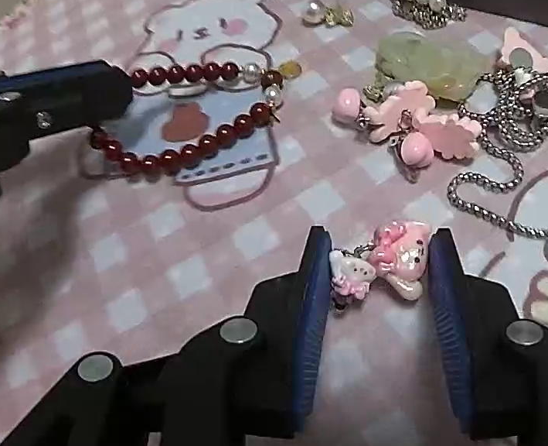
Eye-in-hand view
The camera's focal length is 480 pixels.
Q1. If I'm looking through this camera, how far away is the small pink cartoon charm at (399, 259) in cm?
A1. 12.5

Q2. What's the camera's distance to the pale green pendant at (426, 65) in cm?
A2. 16.2

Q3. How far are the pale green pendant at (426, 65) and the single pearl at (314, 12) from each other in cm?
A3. 6.2

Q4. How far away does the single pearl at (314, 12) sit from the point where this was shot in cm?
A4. 19.5

